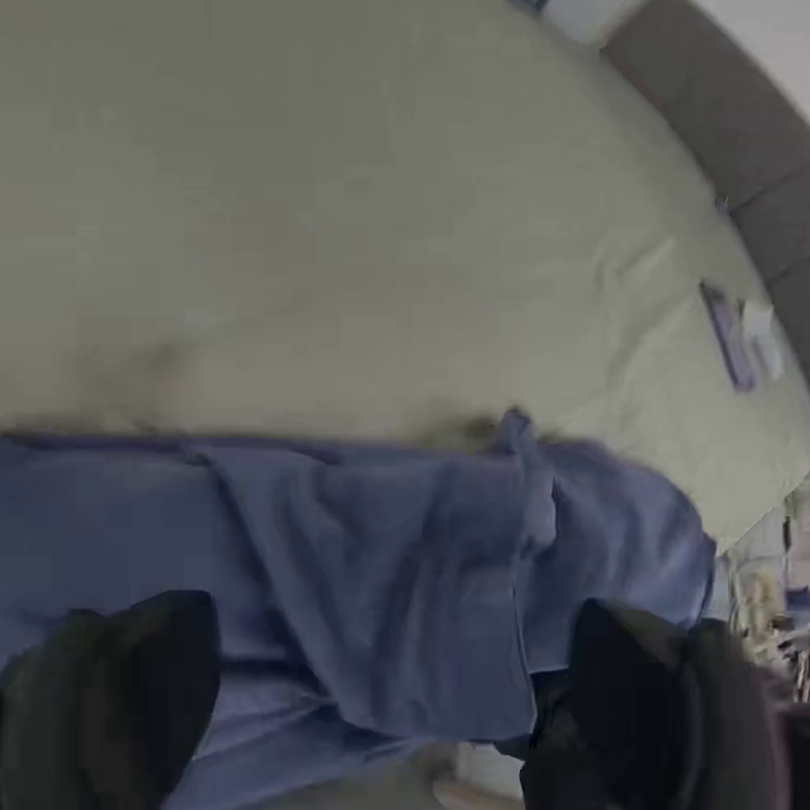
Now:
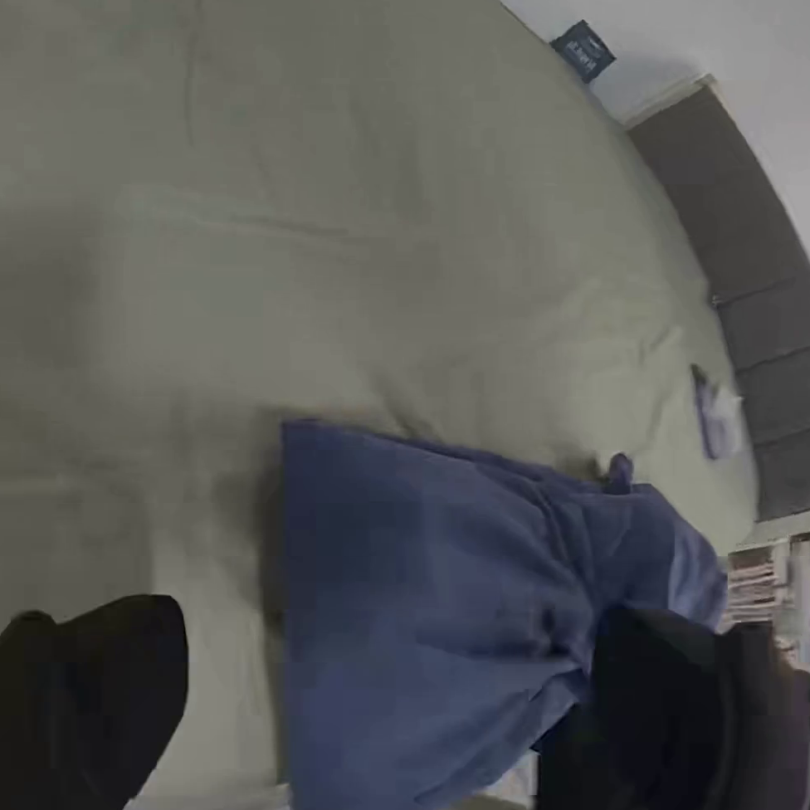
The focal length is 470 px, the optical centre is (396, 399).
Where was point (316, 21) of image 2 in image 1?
[105, 53]
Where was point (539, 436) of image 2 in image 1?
[368, 406]
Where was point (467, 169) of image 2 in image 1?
[283, 133]
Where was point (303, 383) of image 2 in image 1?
[21, 405]
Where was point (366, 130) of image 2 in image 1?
[136, 139]
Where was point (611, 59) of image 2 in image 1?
out of view
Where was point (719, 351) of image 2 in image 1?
[742, 263]
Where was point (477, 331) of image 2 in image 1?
[261, 304]
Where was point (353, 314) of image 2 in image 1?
[80, 328]
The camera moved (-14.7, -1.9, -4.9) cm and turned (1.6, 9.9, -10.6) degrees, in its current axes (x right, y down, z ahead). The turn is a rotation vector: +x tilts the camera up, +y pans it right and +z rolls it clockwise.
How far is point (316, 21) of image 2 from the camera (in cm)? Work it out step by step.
Match in image 1: (105, 53)
Lens distortion: too large to triangulate
Depth ≈ 26.2 cm
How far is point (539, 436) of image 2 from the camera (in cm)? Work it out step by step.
Match in image 1: (368, 406)
Lens distortion: small
With the camera's turn undone = (368, 406) rotated by (-1.6, -9.9, 10.6) degrees = (283, 406)
Shift in x = 283 - 539 = -256 px
Pixels from centre = 283 - 396 = -113 px
Depth = (focal length * move right - pixels from centre * move ahead) / shift = (470 * (-14.7) - (-113) * (-4.9)) / (-256) = (-6909 - 553.7) / (-256) = -7462.7 / (-256) = 29.2 cm
